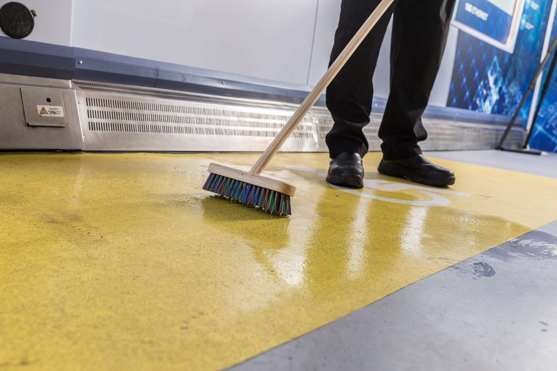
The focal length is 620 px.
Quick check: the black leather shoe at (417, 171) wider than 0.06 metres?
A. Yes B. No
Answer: A
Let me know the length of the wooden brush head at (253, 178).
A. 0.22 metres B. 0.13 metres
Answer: A
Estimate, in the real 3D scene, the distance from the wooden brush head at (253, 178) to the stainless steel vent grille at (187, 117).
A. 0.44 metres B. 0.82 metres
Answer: B
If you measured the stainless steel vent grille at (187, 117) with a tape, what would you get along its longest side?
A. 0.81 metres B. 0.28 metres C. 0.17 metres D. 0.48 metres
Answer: A
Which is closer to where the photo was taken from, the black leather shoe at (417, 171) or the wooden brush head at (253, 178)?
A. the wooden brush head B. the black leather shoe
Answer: A
